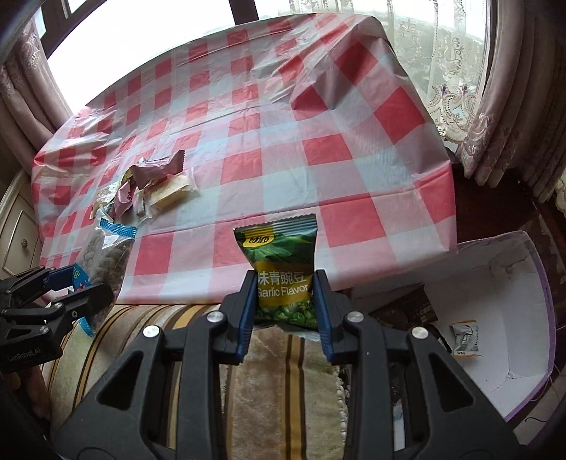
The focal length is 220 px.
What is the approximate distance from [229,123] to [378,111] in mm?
247

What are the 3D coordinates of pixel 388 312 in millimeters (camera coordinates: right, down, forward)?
(140, 128, 259)

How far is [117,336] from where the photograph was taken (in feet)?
0.402

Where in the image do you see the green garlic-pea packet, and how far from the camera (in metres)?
[283, 269], 0.109 metres

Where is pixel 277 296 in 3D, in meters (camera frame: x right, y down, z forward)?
(-0.005, 0.039, 0.106)

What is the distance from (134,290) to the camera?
0.632 feet

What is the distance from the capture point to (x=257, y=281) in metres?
0.110

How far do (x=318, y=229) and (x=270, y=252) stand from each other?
3.97 inches

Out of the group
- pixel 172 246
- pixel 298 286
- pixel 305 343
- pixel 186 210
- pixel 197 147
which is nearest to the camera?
pixel 298 286

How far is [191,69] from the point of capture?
42.8 cm

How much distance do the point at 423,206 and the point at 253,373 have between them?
0.705ft

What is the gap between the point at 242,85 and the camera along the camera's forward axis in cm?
40.0

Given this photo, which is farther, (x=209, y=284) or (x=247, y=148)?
(x=247, y=148)

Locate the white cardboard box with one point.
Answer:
(513,301)

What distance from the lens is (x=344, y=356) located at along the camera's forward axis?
0.213 feet

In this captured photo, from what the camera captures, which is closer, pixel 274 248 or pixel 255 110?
pixel 274 248

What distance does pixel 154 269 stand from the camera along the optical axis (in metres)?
0.209

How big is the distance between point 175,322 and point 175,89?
547 mm

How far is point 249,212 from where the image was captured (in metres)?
0.232
